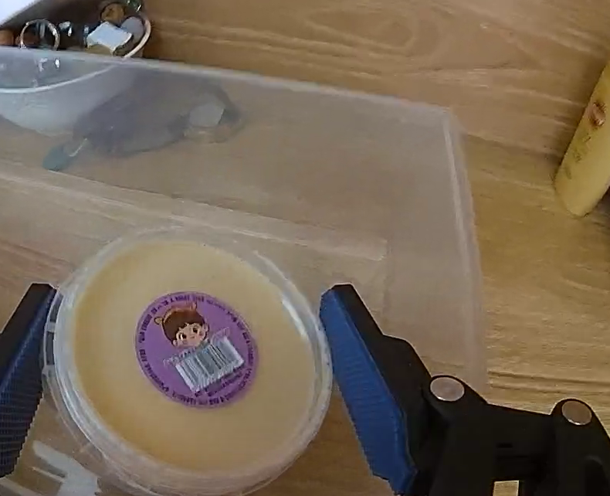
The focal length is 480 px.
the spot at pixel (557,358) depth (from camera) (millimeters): 198
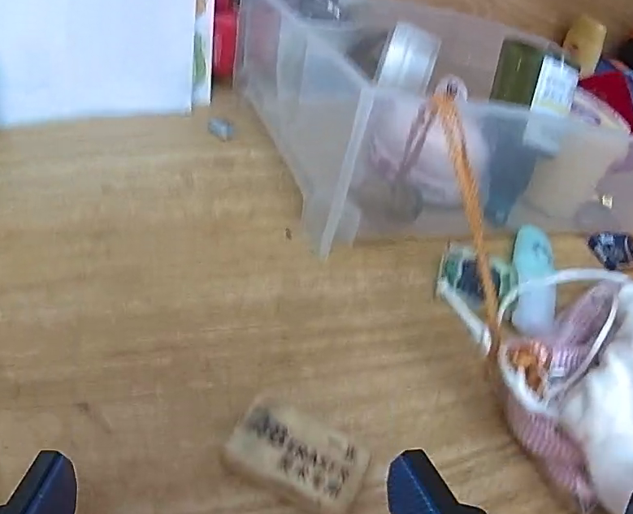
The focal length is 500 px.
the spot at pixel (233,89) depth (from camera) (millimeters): 310
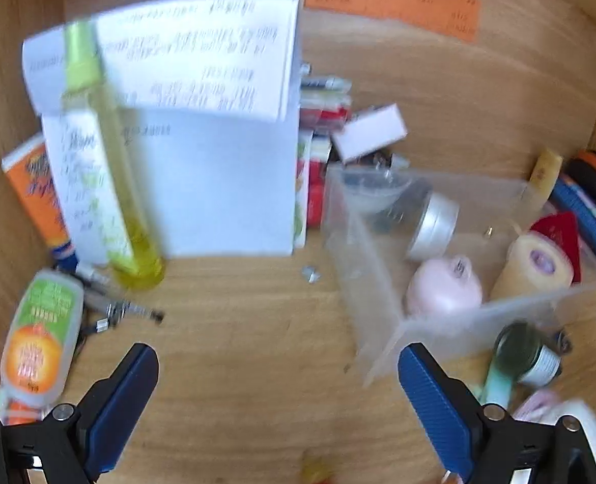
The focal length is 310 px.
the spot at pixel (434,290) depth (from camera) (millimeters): 211
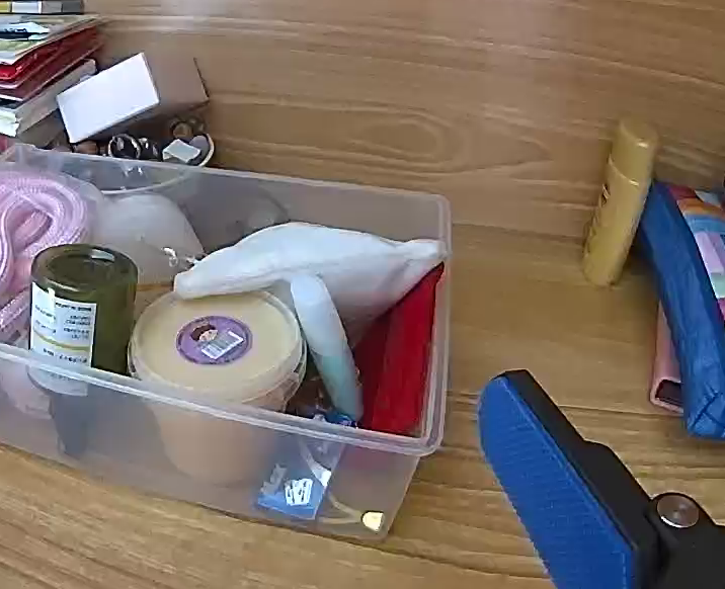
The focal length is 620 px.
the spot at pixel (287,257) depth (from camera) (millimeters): 247
